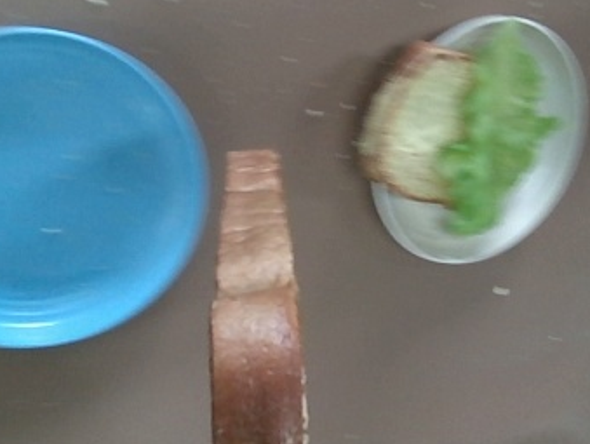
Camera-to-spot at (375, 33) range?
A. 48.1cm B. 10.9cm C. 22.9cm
A. 48.1cm
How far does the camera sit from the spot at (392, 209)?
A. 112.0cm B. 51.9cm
B. 51.9cm
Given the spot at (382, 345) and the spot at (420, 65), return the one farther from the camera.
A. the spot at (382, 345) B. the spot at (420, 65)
A. the spot at (382, 345)
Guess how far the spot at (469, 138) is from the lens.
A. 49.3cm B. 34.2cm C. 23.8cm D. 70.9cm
A. 49.3cm
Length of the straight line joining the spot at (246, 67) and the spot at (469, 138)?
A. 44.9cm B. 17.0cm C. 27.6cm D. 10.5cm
B. 17.0cm
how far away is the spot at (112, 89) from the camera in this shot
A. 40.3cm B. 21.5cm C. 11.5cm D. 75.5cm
A. 40.3cm
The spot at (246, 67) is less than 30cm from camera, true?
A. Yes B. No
B. No
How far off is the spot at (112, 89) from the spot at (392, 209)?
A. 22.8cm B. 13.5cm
A. 22.8cm
